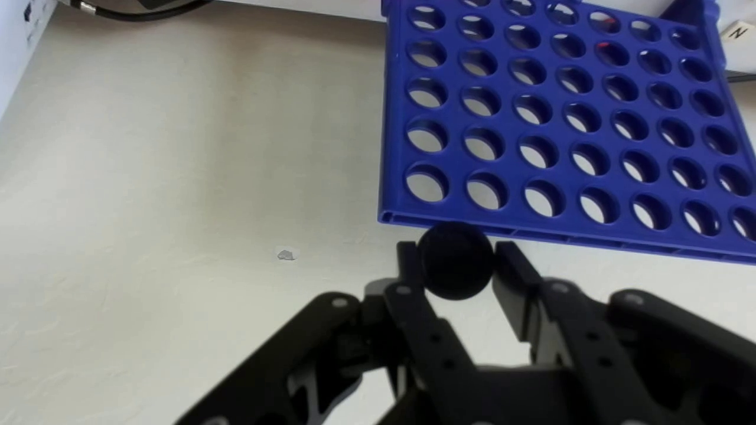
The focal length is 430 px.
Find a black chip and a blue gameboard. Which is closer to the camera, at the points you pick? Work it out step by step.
Black chip: at (455, 264), depth ≈ 17.4 cm
Blue gameboard: at (557, 113), depth ≈ 25.3 cm
Depths: 17.4 < 25.3
Answer: black chip
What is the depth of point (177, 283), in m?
0.339
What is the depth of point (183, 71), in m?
0.407
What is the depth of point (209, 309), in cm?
33.6
